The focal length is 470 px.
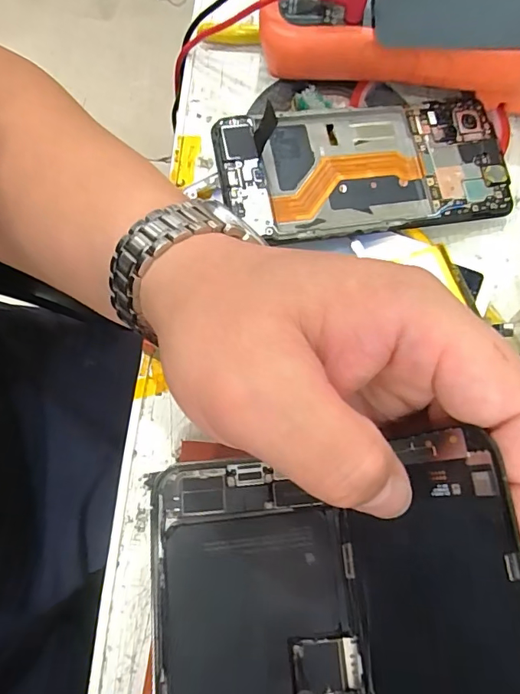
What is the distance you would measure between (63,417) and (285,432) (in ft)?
1.029

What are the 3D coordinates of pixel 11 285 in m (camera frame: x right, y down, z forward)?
(-0.199, -0.049, 0.381)

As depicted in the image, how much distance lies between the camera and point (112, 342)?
0.419m

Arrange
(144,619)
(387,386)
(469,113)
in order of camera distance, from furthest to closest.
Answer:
(469,113) → (144,619) → (387,386)

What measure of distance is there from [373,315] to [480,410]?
0.124 ft

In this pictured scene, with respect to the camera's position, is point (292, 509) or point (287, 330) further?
point (292, 509)

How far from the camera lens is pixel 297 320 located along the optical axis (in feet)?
0.416

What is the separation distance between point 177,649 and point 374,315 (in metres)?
0.137

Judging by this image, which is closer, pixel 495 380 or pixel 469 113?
pixel 495 380

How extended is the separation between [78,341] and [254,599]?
0.305m

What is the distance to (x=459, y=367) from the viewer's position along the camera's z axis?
0.121 metres

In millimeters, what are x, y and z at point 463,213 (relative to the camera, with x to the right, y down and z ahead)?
(107, -70, 246)

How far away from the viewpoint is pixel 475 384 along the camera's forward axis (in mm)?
120

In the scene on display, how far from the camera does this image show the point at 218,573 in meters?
0.176

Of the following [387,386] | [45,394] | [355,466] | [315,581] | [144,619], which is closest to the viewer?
[355,466]

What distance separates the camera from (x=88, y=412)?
1.270ft

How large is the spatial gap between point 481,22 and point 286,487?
0.911 feet

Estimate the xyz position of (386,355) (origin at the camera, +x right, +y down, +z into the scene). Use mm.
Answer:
(34, 3, 128)

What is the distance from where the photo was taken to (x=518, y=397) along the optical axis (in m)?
0.119

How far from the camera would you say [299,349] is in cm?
12.5

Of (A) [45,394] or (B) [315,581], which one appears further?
(A) [45,394]

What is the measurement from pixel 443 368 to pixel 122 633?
18.0 centimetres

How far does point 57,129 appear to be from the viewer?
22.6 cm
